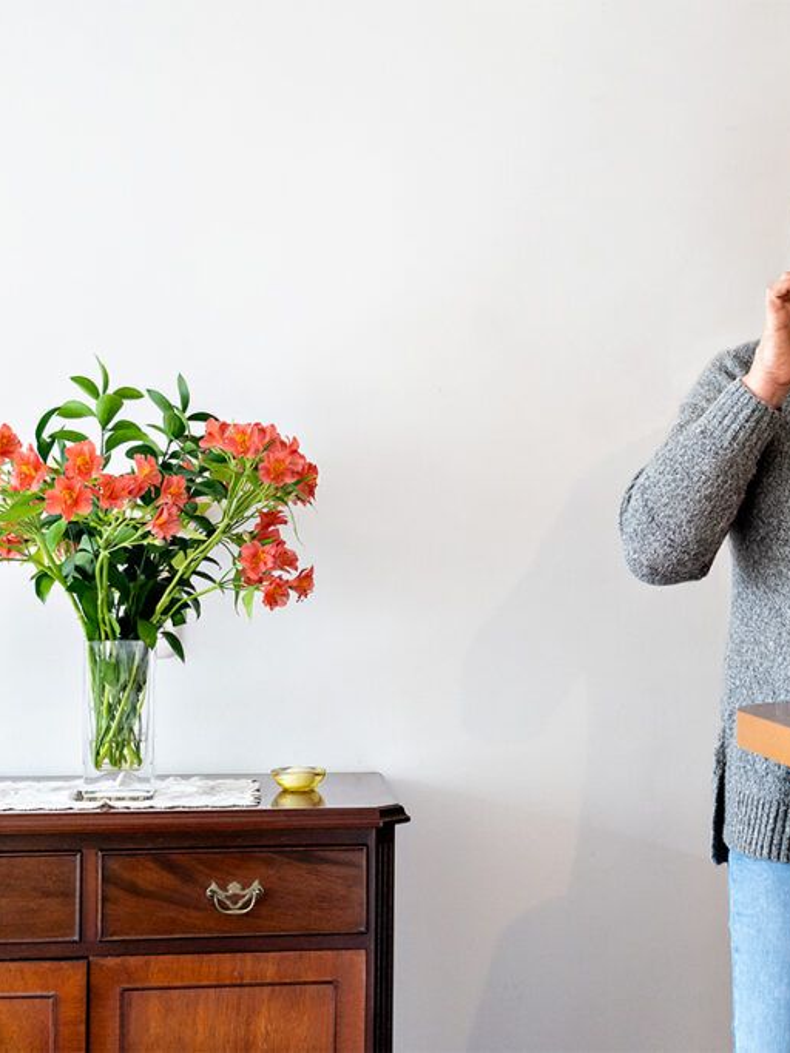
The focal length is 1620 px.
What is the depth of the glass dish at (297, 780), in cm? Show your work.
Edges: (270, 775), (326, 775)
Physical size ~ 7.5 cm
Size in pixels = 326 - 270 = 56 px
Depth = focal length * physical size / size in pixels = 1620 * 7.5 / 56 = 217.0 cm
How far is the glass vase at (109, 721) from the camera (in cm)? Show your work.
Edges: (114, 640), (114, 802)
Physical size ~ 20.9 cm
Size in pixels = 802 - 640 = 162 px
Depth = focal length * physical size / size in pixels = 1620 * 20.9 / 162 = 209.0 cm
